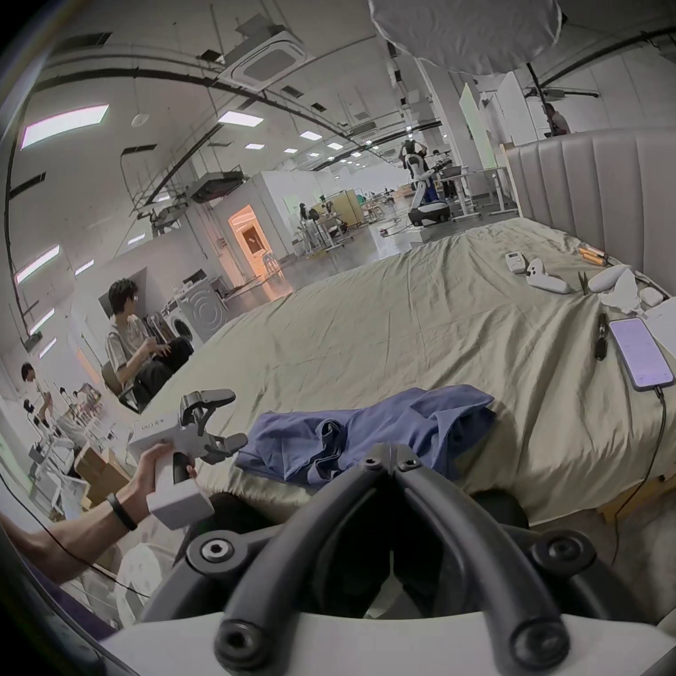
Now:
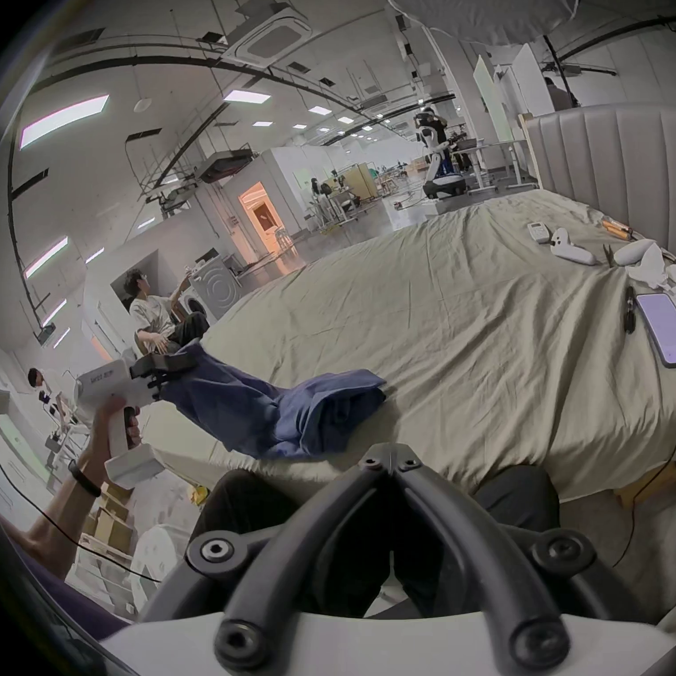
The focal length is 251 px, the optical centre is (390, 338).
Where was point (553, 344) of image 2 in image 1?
[524, 374]
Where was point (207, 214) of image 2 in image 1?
[196, 234]
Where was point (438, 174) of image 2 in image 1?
[424, 201]
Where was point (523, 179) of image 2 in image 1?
[506, 205]
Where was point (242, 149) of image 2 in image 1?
[233, 171]
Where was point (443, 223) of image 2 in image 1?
[425, 253]
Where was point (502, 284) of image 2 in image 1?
[478, 316]
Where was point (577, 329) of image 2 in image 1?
[547, 359]
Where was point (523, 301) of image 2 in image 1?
[497, 332]
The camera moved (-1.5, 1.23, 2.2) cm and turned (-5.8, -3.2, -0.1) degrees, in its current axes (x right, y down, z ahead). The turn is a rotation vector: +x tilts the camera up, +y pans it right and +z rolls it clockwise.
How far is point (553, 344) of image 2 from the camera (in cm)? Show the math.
Same point in image 1: (524, 374)
Lens distortion: too large to triangulate
Depth by eye ~ 32.2 cm
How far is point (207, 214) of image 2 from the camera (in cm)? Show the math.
Same point in image 1: (196, 234)
Lens distortion: too large to triangulate
Depth by eye ~ 540.3 cm
